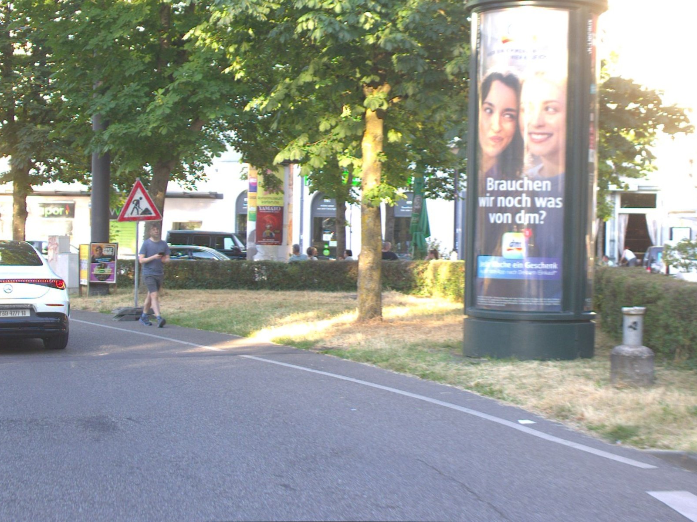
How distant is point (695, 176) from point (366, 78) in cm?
3809

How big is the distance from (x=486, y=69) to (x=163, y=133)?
492 inches

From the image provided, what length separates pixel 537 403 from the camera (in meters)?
13.2

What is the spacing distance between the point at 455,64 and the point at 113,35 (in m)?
9.41

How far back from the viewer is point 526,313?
55.2 ft

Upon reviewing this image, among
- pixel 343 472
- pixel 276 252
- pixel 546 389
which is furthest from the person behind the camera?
pixel 276 252

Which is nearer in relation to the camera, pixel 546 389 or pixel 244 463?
pixel 244 463

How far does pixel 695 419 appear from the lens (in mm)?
11232

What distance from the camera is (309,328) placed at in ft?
73.0

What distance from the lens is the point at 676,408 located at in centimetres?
1185

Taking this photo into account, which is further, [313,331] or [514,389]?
[313,331]

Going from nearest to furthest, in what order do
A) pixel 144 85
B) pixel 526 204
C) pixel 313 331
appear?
pixel 526 204 → pixel 313 331 → pixel 144 85

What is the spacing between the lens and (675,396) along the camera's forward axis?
12765 millimetres

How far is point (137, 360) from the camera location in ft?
59.7

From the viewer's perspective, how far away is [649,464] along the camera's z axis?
33.0 feet

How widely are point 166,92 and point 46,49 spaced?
7915 millimetres

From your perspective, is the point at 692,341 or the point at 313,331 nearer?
the point at 692,341

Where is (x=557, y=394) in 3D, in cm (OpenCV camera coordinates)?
(189, 120, 1352)

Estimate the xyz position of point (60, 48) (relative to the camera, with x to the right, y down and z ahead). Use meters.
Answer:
(-6.14, -4.52, 31.70)

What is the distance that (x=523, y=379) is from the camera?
580 inches

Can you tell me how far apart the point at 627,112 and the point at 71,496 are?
13.8m

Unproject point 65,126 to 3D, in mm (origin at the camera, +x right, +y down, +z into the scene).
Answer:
(-6951, -3296, 36575)

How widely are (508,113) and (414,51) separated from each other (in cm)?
265
